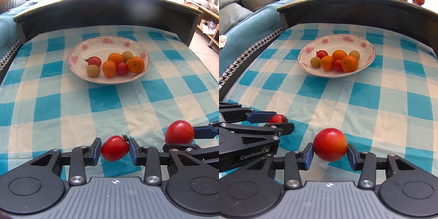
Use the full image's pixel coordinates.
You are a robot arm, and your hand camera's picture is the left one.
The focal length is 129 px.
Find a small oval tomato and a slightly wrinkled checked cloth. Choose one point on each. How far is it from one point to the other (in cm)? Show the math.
Small oval tomato: at (115, 148), depth: about 13.8 cm
Slightly wrinkled checked cloth: at (51, 91), depth: about 23.7 cm
Difference in the image plane: about 15.4 cm
Depth difference = 23.7 - 13.8 = 9.9 cm
Straight-line distance = sqrt(difference in the image plane^2 + depth difference^2) = sqrt(15.4^2 + 9.9^2) = 18.3 cm
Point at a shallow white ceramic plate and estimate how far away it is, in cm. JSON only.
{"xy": [85, 47], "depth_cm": 28.9}
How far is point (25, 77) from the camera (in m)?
0.250
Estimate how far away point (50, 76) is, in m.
0.260
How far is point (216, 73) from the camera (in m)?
0.764
